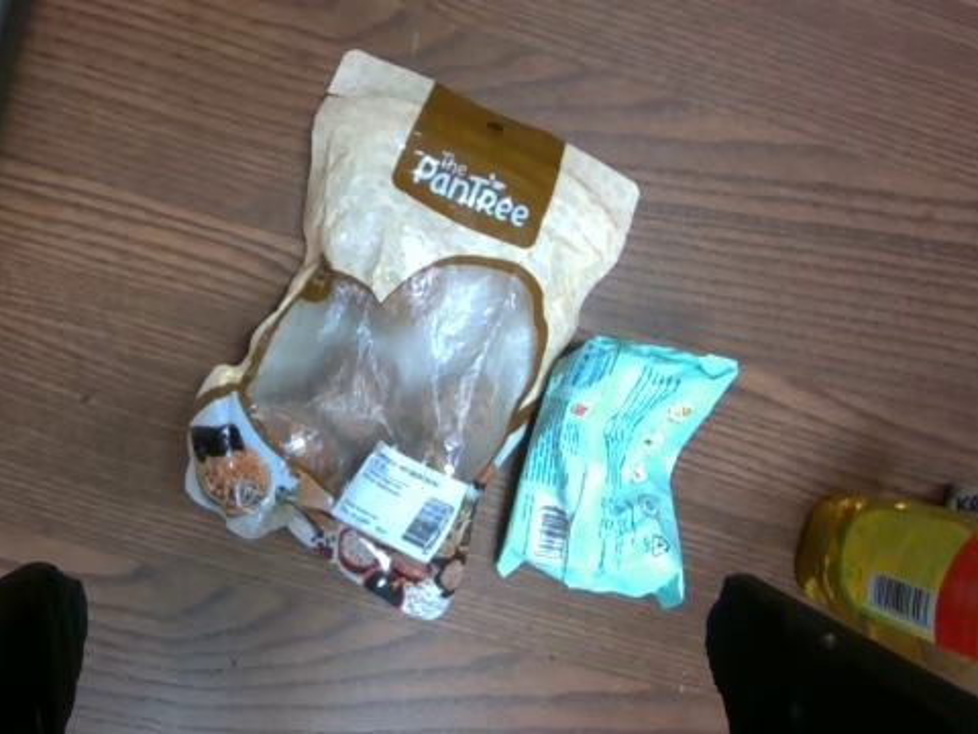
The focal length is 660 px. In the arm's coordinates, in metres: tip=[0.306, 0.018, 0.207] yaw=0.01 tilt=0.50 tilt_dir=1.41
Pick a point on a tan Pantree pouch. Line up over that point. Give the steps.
Tan Pantree pouch: at (355, 429)
Where the gripper would land: (346, 465)
Error right in the picture ≈ 0.004 m
Error up in the picture ≈ 0.016 m
Picture right, in the arm's axes = (cos(yaw), sin(yaw)) = (cos(0.01), sin(0.01)) = (1.000, 0.010)
Picture up, in the arm's axes = (-sin(yaw), cos(yaw)) = (-0.010, 1.000)
Move = error right * picture right + error up * picture up = 0.004 * (1.000, 0.010) + 0.016 * (-0.010, 1.000) = (0.004, 0.016) m
Goal = tip + move = (0.306, 0.018) + (0.004, 0.016) = (0.310, 0.034) m
Distance to move = sqrt(0.004^2 + 0.016^2) = 0.016 m
Lined up already (within 0.02 m)? 0.016 < 0.02, so yes
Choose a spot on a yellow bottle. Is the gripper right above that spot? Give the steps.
Yellow bottle: at (926, 578)
Where the gripper would land: (346, 465)
Error right in the picture ≈ 0.235 m
Error up in the picture ≈ -0.041 m
Picture right, in the arm's axes = (cos(yaw), sin(yaw)) = (cos(0.01), sin(0.01)) = (1.000, 0.010)
Picture up, in the arm's axes = (-sin(yaw), cos(yaw)) = (-0.010, 1.000)
Move = error right * picture right + error up * picture up = 0.235 * (1.000, 0.010) + (-0.041) * (-0.010, 1.000) = (0.235, -0.039) m
Goal = tip + move = (0.306, 0.018) + (0.235, -0.039) = (0.541, -0.021) m
Distance to move = sqrt(0.235^2 + (-0.039)^2) = 0.238 m
Lined up (within 0.02 m)? 0.238 >= 0.02, so no
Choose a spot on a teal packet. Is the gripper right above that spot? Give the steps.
Teal packet: at (630, 398)
Where the gripper would land: (346, 465)
Error right in the picture ≈ 0.123 m
Error up in the picture ≈ 0.030 m
Picture right, in the arm's axes = (cos(yaw), sin(yaw)) = (cos(0.01), sin(0.01)) = (1.000, 0.010)
Picture up, in the arm's axes = (-sin(yaw), cos(yaw)) = (-0.010, 1.000)
Move = error right * picture right + error up * picture up = 0.123 * (1.000, 0.010) + 0.030 * (-0.010, 1.000) = (0.123, 0.031) m
Goal = tip + move = (0.306, 0.018) + (0.123, 0.031) = (0.429, 0.049) m
Distance to move = sqrt(0.123^2 + 0.031^2) = 0.127 m
Lined up (within 0.02 m)? 0.127 >= 0.02, so no
